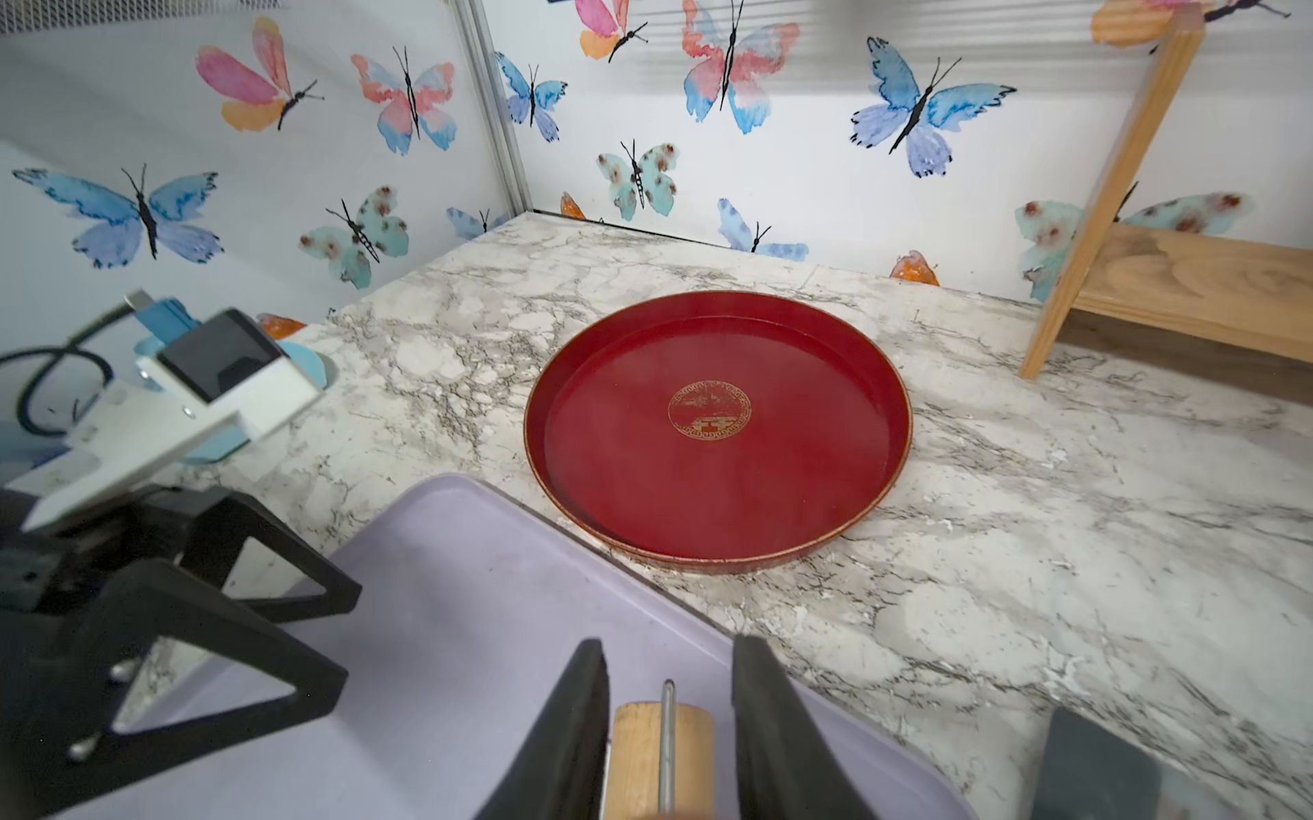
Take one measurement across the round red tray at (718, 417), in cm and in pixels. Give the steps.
Real size ~ 29.1 cm
Edge pixels: (524, 431), (910, 431)
Size in the image = 910 - 524 = 386 px
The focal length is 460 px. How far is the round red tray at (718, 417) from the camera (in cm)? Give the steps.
Depth = focal length * real size / size in the image = 460 * 29.1 / 386 = 34.7 cm
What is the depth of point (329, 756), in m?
0.232
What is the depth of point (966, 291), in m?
0.513
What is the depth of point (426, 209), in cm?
72.3
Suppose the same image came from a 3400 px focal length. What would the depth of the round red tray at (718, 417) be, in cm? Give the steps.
Depth = focal length * real size / size in the image = 3400 * 29.1 / 386 = 256.3 cm
